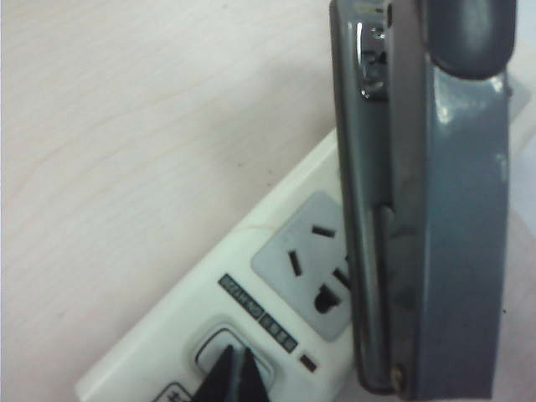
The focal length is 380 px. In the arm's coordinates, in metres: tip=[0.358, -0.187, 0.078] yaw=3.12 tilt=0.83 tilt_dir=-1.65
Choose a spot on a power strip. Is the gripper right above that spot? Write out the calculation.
Power strip: pixel (209, 310)
Going straight down, the gripper lands at: (238, 351)
Offset right in the image ≈ -0.008 m
Offset up in the image ≈ 0.011 m
Image right, in the arm's axes = (cos(yaw), sin(yaw)) = (cos(3.12), sin(3.12)) = (-1.000, 0.022)
Image up, in the arm's axes = (-sin(yaw), cos(yaw)) = (-0.022, -1.000)
Move = offset right * image right + offset up * image up = -0.008 * (-1.000, 0.022) + 0.011 * (-0.022, -1.000) = (0.008, -0.011) m
Target = tip + move = (0.358, -0.187) + (0.008, -0.011) = (0.366, -0.198) m
Length of the move = sqrt(0.008^2 + (-0.011)^2) = 0.014 m
Lined up (within 0.02 m)? 0.014 < 0.02, so yes
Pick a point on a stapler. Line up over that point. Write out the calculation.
Stapler: pixel (428, 193)
Going straight down, the gripper lands at: (238, 351)
Offset right in the image ≈ 0.040 m
Offset up in the image ≈ 0.035 m
Image right, in the arm's axes = (cos(yaw), sin(yaw)) = (cos(3.12), sin(3.12)) = (-1.000, 0.022)
Image up, in the arm's axes = (-sin(yaw), cos(yaw)) = (-0.022, -1.000)
Move = offset right * image right + offset up * image up = 0.040 * (-1.000, 0.022) + 0.035 * (-0.022, -1.000) = (-0.041, -0.034) m
Target = tip + move = (0.358, -0.187) + (-0.041, -0.034) = (0.317, -0.221) m
Length of the move = sqrt((-0.041)^2 + (-0.034)^2) = 0.053 m
Lined up already (within 0.02 m)? 0.053 >= 0.02, so no
